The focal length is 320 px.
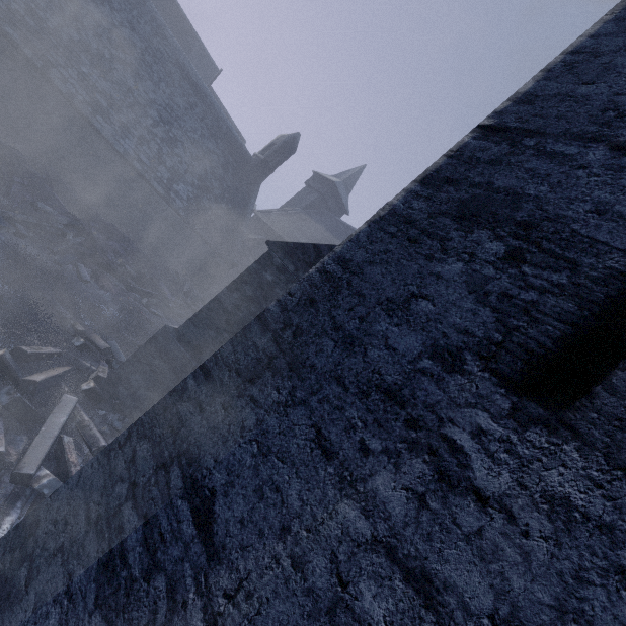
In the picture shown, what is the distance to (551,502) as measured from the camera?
1.28 meters

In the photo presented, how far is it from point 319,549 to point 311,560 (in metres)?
0.06

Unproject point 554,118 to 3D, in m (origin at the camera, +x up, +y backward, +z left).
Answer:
(1.43, -2.38, -1.77)

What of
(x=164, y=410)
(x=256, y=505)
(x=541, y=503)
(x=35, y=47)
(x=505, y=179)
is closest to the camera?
(x=541, y=503)

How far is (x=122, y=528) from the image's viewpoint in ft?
6.92

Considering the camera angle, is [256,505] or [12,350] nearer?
[256,505]

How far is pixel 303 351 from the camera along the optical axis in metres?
2.24

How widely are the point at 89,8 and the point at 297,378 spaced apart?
21039mm

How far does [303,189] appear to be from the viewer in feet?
116

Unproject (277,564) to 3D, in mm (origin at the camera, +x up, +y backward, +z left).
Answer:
(-1243, -1592, 178)

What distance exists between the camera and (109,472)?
243cm

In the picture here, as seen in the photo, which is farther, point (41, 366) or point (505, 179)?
point (41, 366)

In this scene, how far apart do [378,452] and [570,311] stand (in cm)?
120

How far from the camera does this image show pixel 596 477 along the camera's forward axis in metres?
1.26

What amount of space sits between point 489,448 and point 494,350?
0.49 metres

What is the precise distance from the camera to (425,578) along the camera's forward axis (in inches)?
52.0

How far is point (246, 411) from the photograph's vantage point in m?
2.17

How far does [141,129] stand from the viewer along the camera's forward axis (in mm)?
16164

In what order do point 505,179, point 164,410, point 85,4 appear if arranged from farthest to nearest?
point 85,4 → point 164,410 → point 505,179

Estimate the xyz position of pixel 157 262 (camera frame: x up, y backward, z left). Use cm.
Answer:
(266, -1729, 828)

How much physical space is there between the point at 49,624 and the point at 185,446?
1.25m

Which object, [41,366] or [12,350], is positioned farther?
[41,366]

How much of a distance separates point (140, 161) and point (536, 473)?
19133mm
